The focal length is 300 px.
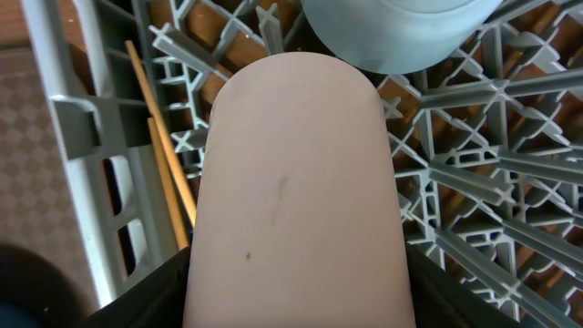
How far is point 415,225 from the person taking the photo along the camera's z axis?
24.0 centimetres

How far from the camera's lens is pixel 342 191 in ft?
0.24

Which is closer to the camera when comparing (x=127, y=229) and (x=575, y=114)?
(x=127, y=229)

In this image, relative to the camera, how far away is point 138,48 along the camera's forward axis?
8.50 inches

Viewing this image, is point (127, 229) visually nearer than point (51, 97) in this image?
No

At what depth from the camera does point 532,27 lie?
8.52 inches

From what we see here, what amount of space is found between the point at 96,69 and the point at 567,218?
34.1 centimetres

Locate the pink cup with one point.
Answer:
[296,182]

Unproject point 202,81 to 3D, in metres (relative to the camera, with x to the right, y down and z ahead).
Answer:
(-0.065, -0.061, 0.224)

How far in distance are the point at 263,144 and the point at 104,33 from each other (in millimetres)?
167

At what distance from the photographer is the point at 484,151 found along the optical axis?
219mm

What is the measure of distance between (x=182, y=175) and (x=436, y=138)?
19.5 centimetres

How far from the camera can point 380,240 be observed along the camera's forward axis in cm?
7.3

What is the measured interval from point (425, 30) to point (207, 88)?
0.515 feet

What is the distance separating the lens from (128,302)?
64mm

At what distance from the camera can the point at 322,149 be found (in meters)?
0.08

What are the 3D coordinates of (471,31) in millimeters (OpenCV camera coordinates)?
(94, -67, 150)

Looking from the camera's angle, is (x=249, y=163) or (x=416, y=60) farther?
(x=416, y=60)
